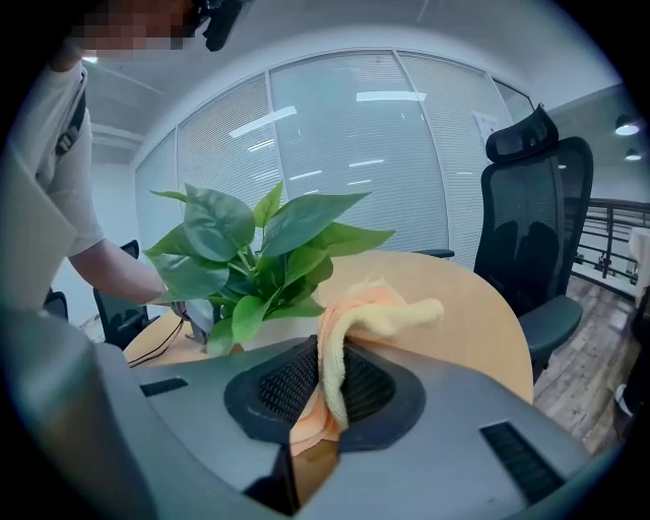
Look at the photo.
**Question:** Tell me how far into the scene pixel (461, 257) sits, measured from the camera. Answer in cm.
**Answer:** 99

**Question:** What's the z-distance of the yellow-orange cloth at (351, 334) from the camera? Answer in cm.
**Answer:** 10

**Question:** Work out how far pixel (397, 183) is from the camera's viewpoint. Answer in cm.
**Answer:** 93

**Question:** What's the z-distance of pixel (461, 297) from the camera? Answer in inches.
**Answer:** 9

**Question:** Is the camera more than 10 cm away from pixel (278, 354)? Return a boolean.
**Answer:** false

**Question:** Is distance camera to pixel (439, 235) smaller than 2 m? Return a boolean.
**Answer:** true

